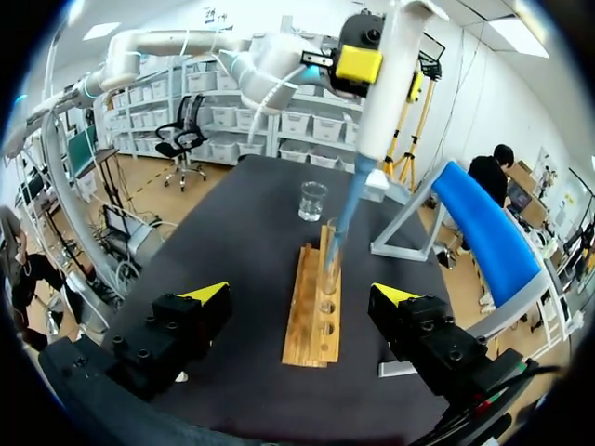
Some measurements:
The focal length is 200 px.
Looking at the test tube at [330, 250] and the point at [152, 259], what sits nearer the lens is the test tube at [330, 250].
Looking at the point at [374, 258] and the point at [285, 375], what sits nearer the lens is the point at [285, 375].
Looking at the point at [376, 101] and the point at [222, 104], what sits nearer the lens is the point at [376, 101].
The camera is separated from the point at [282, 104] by 13.2 in.
